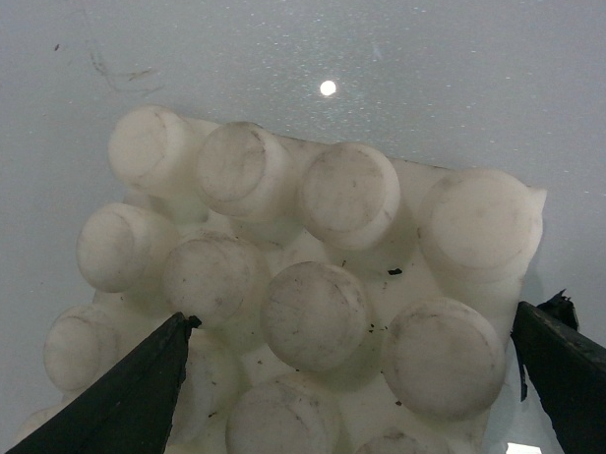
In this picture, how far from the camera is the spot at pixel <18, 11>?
17.7 cm, roughly.
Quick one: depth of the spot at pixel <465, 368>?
Roughly 8.0 cm from the viewpoint.
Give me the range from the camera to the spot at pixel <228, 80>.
14.3 cm.
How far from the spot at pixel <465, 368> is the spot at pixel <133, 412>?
It comes to 6.6 cm.
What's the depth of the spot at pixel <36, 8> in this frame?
The spot at pixel <36, 8> sits about 17.4 cm away.
